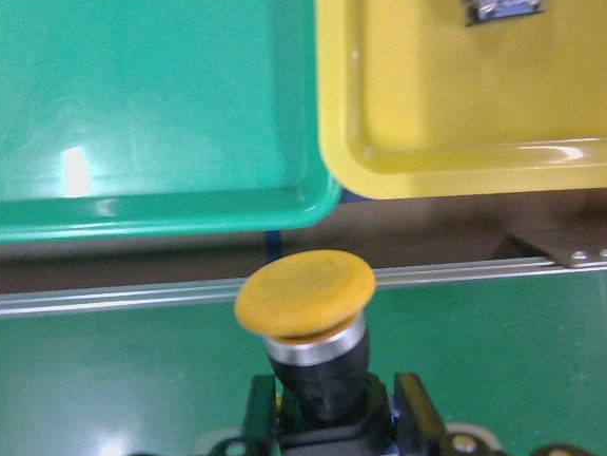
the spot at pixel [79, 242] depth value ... 31 centimetres
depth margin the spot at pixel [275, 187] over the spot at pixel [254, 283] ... 16 centimetres
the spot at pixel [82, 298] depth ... 26 centimetres
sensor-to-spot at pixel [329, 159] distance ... 27 centimetres
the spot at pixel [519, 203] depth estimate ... 31 centimetres
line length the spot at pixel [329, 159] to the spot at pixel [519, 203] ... 13 centimetres
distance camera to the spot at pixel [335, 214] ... 31 centimetres
